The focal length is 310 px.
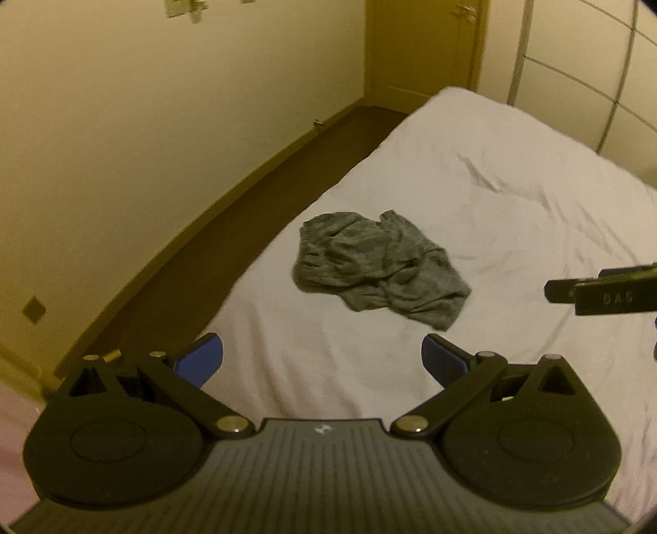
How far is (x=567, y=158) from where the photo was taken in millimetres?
791

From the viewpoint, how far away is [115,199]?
95.3 cm

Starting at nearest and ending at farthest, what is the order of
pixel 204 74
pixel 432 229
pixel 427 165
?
pixel 432 229, pixel 427 165, pixel 204 74

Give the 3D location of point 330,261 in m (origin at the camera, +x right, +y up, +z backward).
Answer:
(0.010, 0.004, -0.470)

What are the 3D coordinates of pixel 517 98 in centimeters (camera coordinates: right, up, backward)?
(142.2, 121.7, -168.4)

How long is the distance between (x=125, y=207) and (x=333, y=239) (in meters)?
0.975

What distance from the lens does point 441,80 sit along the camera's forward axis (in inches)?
77.83

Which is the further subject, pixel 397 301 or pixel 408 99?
pixel 408 99

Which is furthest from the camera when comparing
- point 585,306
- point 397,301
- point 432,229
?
point 432,229

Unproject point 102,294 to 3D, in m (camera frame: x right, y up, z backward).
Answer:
(-0.928, -0.131, -1.031)

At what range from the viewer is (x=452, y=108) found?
0.944m

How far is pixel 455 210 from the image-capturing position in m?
0.620

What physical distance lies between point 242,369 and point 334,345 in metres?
0.141

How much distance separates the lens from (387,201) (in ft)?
2.077

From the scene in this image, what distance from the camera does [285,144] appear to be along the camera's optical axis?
181.3 cm

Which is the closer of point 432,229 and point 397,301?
point 397,301

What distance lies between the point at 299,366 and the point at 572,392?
38.0 cm

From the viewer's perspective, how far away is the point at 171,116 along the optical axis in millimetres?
1022

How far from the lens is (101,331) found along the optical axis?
1.056 metres

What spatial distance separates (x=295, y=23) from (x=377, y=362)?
1742mm

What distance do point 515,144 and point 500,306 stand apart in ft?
2.146

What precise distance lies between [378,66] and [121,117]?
2.118 m
